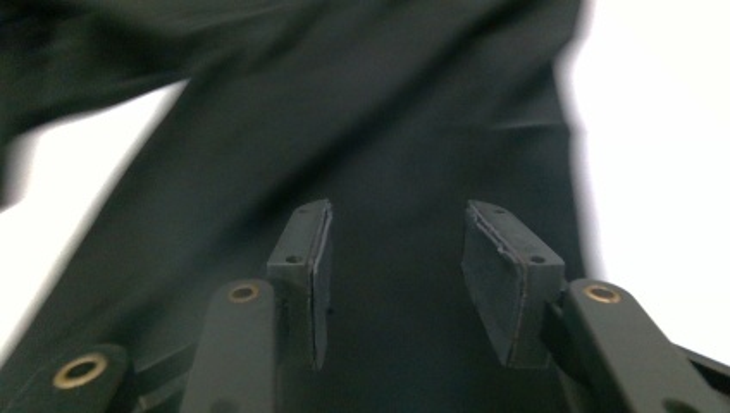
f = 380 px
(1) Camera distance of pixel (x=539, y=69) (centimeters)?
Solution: 19.1
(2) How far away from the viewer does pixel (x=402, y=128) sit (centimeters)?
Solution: 17.0
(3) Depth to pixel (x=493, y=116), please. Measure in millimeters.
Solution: 175
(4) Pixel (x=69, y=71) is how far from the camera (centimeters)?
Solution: 18.5
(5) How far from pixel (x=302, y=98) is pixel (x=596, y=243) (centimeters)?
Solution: 14.3
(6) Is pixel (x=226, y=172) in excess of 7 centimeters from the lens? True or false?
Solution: True
